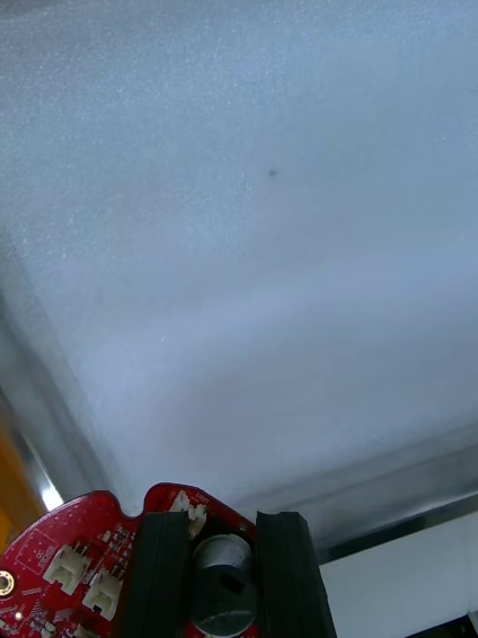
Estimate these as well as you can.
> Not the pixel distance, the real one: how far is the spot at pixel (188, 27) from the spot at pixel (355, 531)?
Around 21.0 centimetres
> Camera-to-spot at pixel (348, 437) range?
Around 21.1 centimetres
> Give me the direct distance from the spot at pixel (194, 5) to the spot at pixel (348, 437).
Around 18.4 centimetres
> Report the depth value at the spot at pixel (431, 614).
Around 28.4 centimetres
